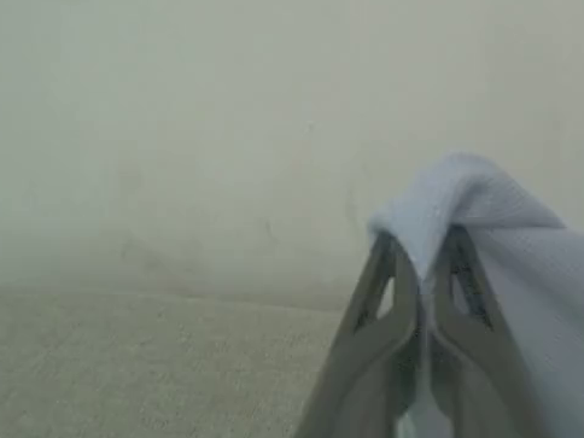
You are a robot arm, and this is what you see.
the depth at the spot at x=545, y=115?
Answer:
Close to 33 cm.
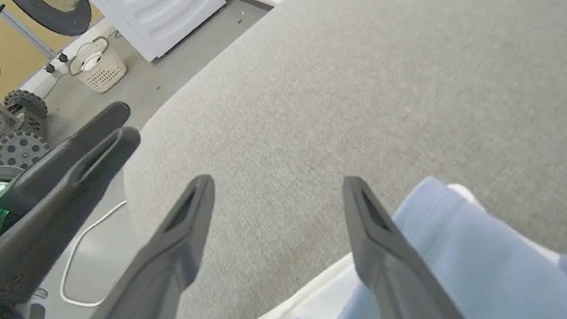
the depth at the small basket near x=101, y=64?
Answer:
Close to 168 cm.
